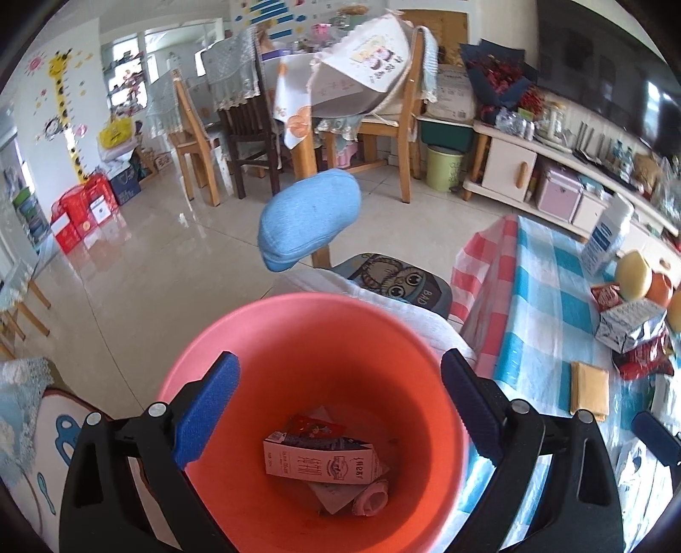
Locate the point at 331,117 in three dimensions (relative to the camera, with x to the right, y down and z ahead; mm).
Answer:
(-51, -789, 1081)

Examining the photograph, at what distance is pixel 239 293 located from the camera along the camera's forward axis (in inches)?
36.66

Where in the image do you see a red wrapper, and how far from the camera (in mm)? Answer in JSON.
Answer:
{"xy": [313, 426], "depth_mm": 312}

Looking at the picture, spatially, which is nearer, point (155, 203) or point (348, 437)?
point (348, 437)

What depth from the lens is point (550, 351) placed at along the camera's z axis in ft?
0.664

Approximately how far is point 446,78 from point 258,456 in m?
1.662

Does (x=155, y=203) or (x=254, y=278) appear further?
(x=155, y=203)

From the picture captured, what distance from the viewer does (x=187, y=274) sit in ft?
3.384

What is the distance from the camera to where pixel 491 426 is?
0.206ft

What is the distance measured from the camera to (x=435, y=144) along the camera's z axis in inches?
49.15

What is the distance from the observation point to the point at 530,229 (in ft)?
1.172

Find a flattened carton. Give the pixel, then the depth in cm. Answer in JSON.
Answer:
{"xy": [319, 462], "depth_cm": 25.2}

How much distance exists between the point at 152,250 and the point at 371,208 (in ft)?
4.109

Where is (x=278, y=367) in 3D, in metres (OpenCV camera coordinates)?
(-0.062, 0.083, 0.237)

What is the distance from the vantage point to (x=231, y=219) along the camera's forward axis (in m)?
1.311

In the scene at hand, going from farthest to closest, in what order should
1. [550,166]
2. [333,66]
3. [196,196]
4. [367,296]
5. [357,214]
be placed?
[196,196]
[550,166]
[333,66]
[357,214]
[367,296]

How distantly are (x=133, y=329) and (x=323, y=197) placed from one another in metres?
0.974

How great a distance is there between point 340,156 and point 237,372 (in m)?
1.647

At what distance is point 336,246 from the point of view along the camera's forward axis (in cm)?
109.3
